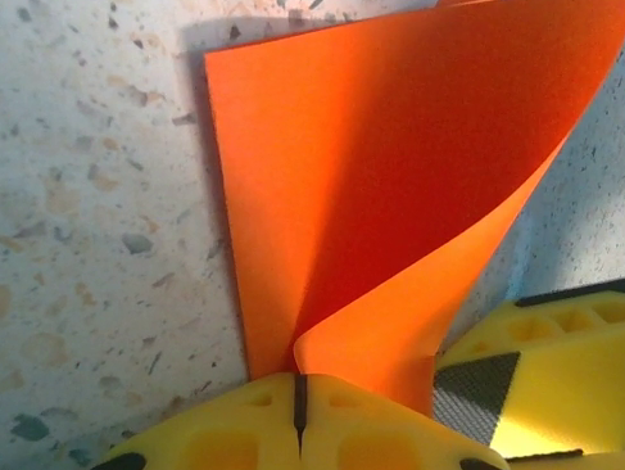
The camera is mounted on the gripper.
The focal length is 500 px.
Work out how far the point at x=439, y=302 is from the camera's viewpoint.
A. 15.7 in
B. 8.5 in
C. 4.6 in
C.

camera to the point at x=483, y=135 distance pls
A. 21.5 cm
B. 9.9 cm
B.

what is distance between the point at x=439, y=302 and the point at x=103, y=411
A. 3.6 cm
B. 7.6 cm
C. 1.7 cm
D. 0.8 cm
B.

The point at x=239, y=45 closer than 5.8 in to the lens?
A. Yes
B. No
A.

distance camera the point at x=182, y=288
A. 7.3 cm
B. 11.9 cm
A.

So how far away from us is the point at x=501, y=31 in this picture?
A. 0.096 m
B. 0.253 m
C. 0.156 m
A.

